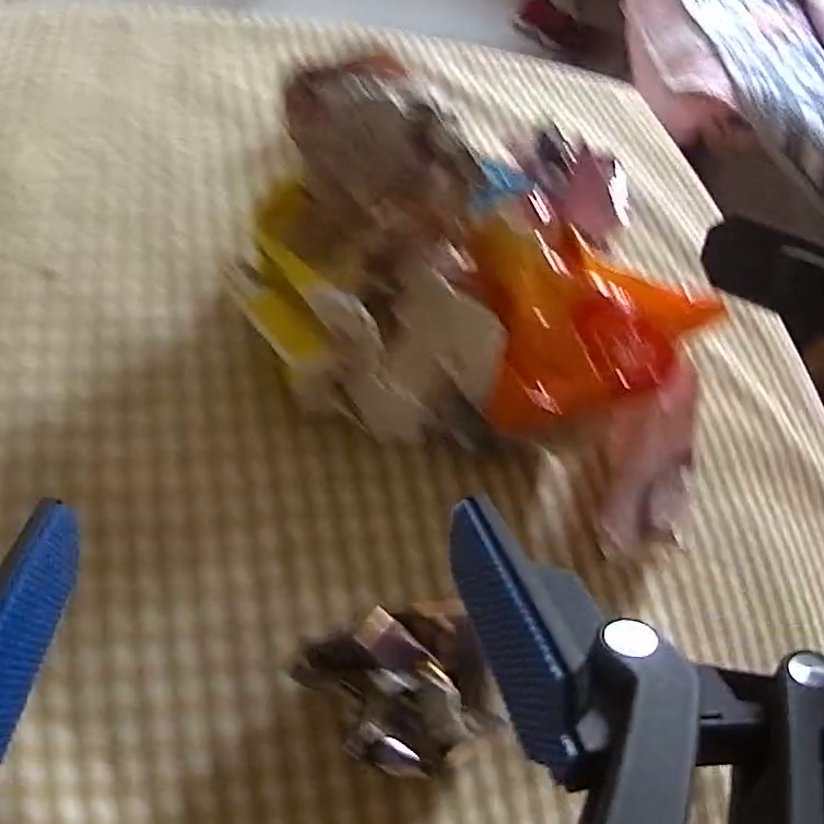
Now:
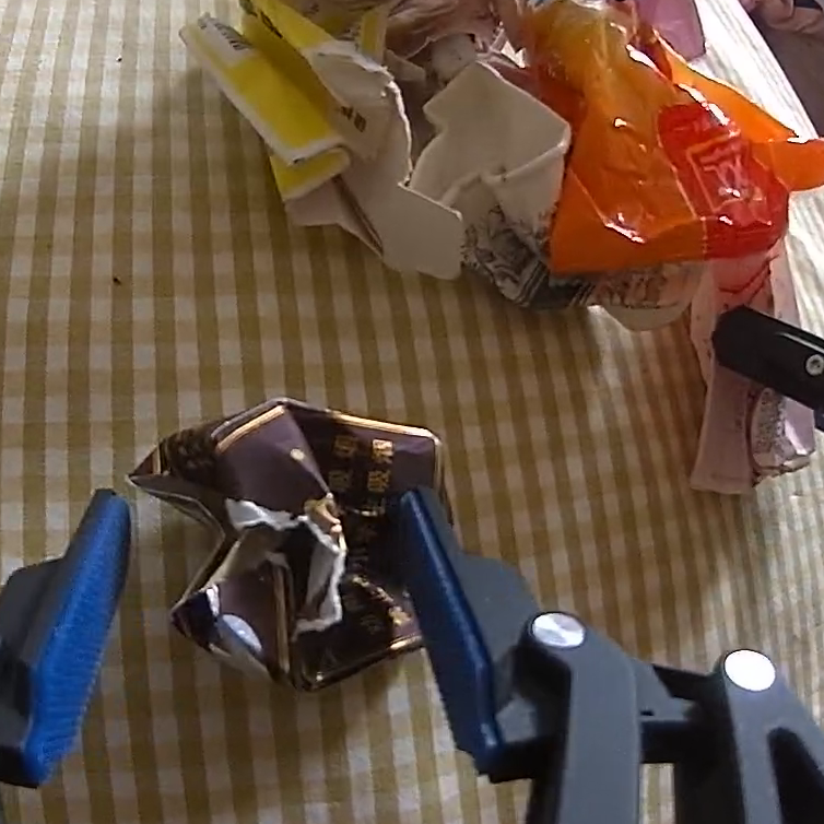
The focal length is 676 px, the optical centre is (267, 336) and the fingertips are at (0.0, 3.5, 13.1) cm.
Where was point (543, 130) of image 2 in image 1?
[481, 327]
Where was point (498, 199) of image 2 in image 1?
[451, 376]
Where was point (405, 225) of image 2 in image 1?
[381, 408]
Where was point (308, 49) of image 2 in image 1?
[303, 287]
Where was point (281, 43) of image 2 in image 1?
[283, 279]
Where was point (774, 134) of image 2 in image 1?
[669, 302]
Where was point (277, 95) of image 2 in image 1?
[283, 319]
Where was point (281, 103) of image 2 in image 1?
[287, 325]
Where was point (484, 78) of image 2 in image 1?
[437, 288]
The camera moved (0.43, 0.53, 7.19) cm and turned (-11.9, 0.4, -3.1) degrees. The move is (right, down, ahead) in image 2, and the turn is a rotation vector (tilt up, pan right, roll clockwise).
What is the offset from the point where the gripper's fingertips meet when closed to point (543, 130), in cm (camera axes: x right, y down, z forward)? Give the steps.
In image 1: (481, 327)
Lens distortion: too large to triangulate
Depth ~ 15.4 cm
Right of the camera ~ 6.9 cm
Down from the camera ~ -5.2 cm
From the fingertips = (right, down, depth) - fingertips = (6.9, -5.2, 15.4) - (0.0, 3.5, 13.1) = (6.9, -8.7, 2.3) cm
Would the fingertips close on that exact spot? no
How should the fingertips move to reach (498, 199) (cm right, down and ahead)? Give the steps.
In image 1: (451, 376)
Lens distortion: too large to triangulate
Depth ~ 16.0 cm
Right of the camera ~ 5.8 cm
Down from the camera ~ -3.4 cm
From the fingertips = (right, down, depth) - fingertips = (5.8, -3.4, 16.0) - (0.0, 3.5, 13.1) = (5.8, -6.9, 2.9) cm
Would the fingertips close on that exact spot? no
